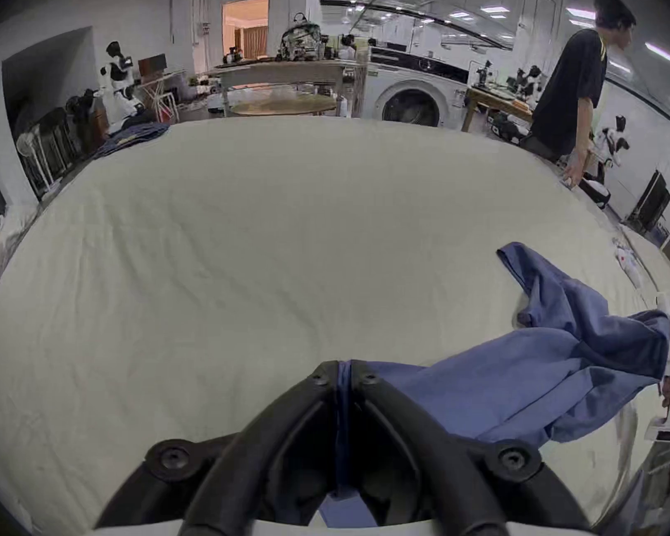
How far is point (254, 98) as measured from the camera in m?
1.35

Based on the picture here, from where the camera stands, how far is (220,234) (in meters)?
0.29

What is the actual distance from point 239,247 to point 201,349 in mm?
134

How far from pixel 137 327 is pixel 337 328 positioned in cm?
22.1

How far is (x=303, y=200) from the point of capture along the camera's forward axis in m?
0.35

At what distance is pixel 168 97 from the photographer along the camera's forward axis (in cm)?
247.5

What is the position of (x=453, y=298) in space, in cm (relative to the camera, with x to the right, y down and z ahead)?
(14.2, 3.7, 25.8)

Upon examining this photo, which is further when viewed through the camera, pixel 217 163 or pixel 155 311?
pixel 217 163

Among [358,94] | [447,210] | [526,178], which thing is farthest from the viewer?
[358,94]

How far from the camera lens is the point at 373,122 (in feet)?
2.23

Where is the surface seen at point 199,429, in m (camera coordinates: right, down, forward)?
(-0.116, 0.140, 0.150)

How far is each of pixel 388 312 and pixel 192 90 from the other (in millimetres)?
5789

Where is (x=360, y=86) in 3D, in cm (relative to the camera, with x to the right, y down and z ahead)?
(13.5, -99.1, 103.0)

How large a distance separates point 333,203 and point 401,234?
114mm

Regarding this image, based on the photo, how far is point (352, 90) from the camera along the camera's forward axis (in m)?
1.15

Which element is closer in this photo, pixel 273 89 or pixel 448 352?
pixel 448 352

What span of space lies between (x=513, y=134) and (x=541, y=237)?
13.565 ft

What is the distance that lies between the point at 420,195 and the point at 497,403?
346 mm

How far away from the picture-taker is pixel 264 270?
262 mm

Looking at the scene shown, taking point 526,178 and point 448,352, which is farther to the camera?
point 526,178

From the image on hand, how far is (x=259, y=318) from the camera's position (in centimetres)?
22.5

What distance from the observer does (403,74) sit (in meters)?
0.91

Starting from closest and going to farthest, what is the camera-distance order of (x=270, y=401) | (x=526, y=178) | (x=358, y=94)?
(x=270, y=401)
(x=526, y=178)
(x=358, y=94)
